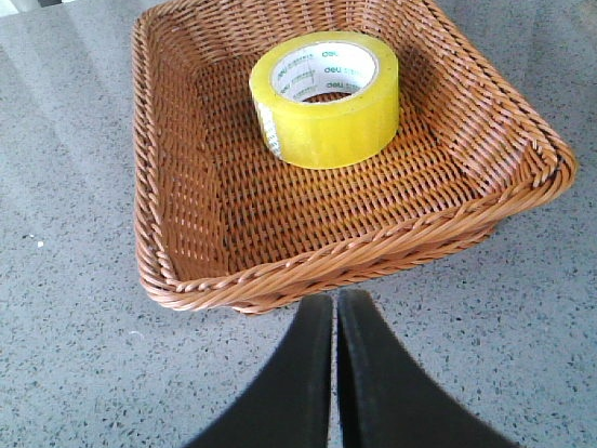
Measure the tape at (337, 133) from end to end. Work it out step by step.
Actual size ~ 10.2 cm
Edge pixels: (253, 100), (398, 100)
Size in the image = 398 - 253 = 145 px
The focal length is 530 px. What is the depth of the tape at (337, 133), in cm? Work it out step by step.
Depth = focal length * actual size / size in the image = 530 * 10.2 / 145 = 37.3 cm
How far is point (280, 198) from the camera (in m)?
0.368
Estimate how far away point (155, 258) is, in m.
0.271
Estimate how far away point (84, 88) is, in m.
0.511
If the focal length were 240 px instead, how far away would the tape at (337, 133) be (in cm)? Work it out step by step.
Depth = focal length * actual size / size in the image = 240 * 10.2 / 145 = 16.9 cm
